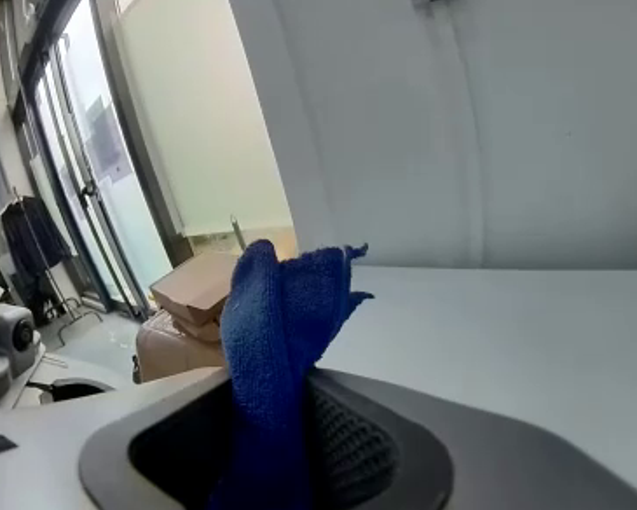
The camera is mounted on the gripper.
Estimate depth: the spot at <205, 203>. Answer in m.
I'd estimate 1.140 m.
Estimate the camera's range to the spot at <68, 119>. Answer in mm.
I'd estimate 1215 mm.
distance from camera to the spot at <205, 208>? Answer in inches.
Depth: 45.4 in.
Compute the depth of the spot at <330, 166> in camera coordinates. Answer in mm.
That's 505 mm.
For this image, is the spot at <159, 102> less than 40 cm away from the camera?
No.
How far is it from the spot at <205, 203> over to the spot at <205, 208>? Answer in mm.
Best guess: 27 mm.
